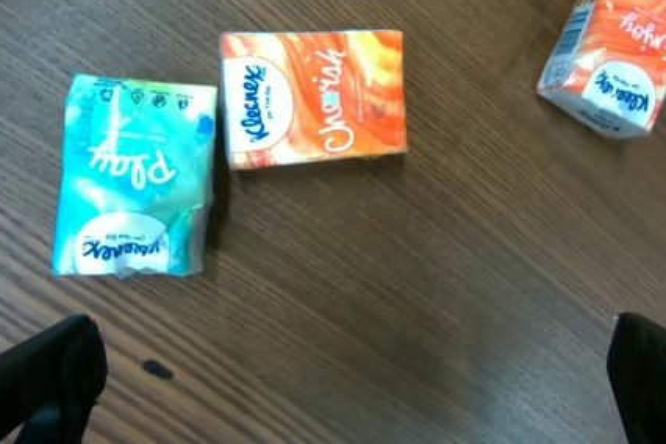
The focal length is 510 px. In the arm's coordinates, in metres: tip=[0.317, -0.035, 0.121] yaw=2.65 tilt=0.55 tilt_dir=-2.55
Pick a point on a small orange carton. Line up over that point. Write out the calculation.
Small orange carton: pixel (618, 52)
Going straight down, the gripper lands at: (271, 246)
Offset right in the image ≈ 0.154 m
Offset up in the image ≈ 0.089 m
Image right, in the arm's axes = (cos(yaw), sin(yaw)) = (cos(2.65), sin(2.65)) = (-0.882, 0.472)
Image up, in the arm's axes = (-sin(yaw), cos(yaw)) = (-0.472, -0.882)
Move = offset right × image right + offset up × image up = 0.154 × (-0.882, 0.472) + 0.089 × (-0.472, -0.882) = (-0.178, -0.006) m
Goal = tip + move = (0.317, -0.035) + (-0.178, -0.006) = (0.139, -0.041) m
Distance to move = √((-0.178)² + (-0.006)²) = 0.178 m
Lined up already (within 0.02 m)? 0.178 ≥ 0.02, so no
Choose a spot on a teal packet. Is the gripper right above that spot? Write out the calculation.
Teal packet: pixel (139, 122)
Going straight down, the gripper lands at: (271, 246)
Offset right in the image ≈ -0.050 m
Offset up in the image ≈ 0.049 m
Image right, in the arm's axes = (cos(yaw), sin(yaw)) = (cos(2.65), sin(2.65)) = (-0.882, 0.472)
Image up, in the arm's axes = (-sin(yaw), cos(yaw)) = (-0.472, -0.882)
Move = offset right × image right + offset up × image up = -0.050 × (-0.882, 0.472) + 0.049 × (-0.472, -0.882) = (0.021, -0.067) m
Goal = tip + move = (0.317, -0.035) + (0.021, -0.067) = (0.338, -0.102) m
Distance to move = √(0.021² + (-0.067)²) = 0.070 m
Lined up (within 0.02 m)? 0.070 ≥ 0.02, so no
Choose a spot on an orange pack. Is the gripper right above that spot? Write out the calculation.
Orange pack: pixel (313, 94)
Going straight down, the gripper lands at: (271, 246)
Offset right in the image ≈ 0.012 m
Offset up in the image ≈ 0.063 m
Image right, in the arm's axes = (cos(yaw), sin(yaw)) = (cos(2.65), sin(2.65)) = (-0.882, 0.472)
Image up, in the arm's axes = (-sin(yaw), cos(yaw)) = (-0.472, -0.882)
Move = offset right × image right + offset up × image up = 0.012 × (-0.882, 0.472) + 0.063 × (-0.472, -0.882) = (-0.040, -0.050) m
Goal = tip + move = (0.317, -0.035) + (-0.040, -0.050) = (0.277, -0.085) m
Distance to move = √((-0.040)² + (-0.050)²) = 0.064 m
Lined up (within 0.02 m)? 0.064 ≥ 0.02, so no
